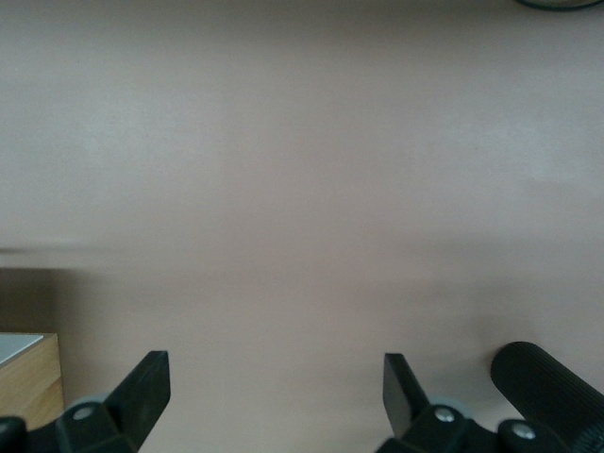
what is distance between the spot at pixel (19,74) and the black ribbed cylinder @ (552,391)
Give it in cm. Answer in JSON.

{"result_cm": 86.3}

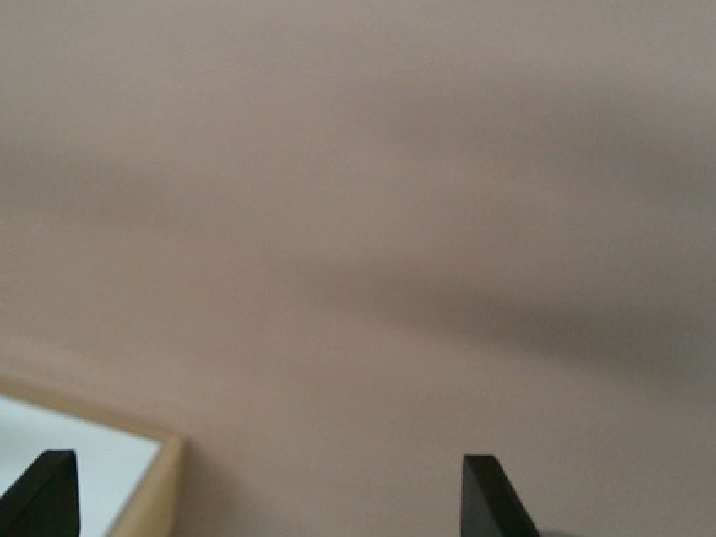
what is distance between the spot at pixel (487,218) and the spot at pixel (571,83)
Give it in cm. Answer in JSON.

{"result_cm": 7.6}

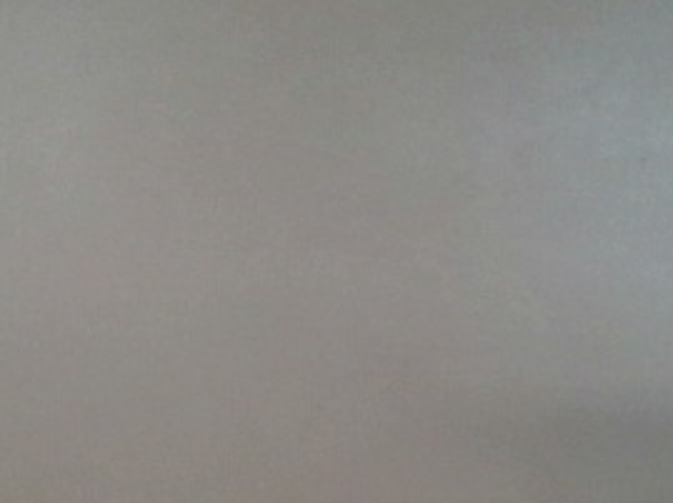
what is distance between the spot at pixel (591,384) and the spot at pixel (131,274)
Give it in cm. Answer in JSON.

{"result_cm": 27.7}

